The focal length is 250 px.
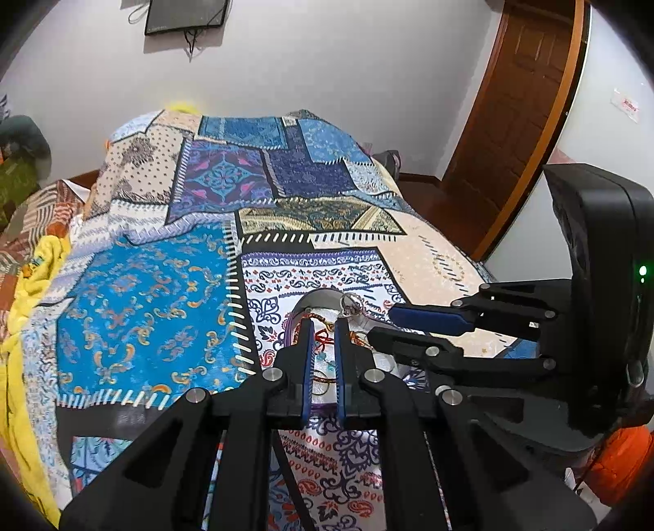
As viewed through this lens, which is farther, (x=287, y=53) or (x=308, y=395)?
(x=287, y=53)

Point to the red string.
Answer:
(323, 338)

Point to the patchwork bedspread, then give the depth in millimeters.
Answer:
[164,294], 204 millimeters

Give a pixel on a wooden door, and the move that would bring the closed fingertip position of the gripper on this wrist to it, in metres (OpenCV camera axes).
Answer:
(519, 122), offset (1.337, -1.016, 1.029)

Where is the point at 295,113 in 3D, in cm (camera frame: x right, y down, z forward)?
(-10.4, -48.5, 70.9)

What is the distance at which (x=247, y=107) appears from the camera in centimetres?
112.1

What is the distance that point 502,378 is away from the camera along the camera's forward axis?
0.080 metres

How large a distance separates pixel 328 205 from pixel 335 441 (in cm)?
34.4

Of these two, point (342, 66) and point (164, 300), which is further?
point (342, 66)

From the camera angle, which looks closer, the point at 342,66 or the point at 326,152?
the point at 326,152

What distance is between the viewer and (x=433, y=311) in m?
0.145

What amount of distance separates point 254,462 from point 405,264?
0.298 m

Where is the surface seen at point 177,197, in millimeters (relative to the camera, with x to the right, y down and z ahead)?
(-273, -118, 386)

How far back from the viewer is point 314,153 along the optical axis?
0.627 meters

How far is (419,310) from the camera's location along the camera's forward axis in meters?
0.151

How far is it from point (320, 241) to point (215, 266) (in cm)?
12.5

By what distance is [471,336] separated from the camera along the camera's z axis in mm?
242

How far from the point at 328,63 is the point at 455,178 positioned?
1384mm

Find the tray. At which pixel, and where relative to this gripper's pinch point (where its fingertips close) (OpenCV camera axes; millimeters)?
(319, 298), offset (-7, -6, 70)

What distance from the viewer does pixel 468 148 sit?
1.659 meters

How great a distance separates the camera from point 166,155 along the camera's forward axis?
0.419 m
